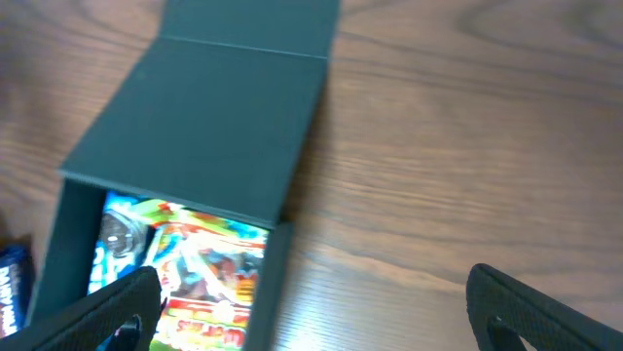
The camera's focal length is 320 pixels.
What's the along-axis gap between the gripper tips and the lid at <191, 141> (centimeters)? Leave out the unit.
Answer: 19.3
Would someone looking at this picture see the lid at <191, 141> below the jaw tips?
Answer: no
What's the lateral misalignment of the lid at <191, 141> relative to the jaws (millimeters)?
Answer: left 105
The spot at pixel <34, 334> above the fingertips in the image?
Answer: no
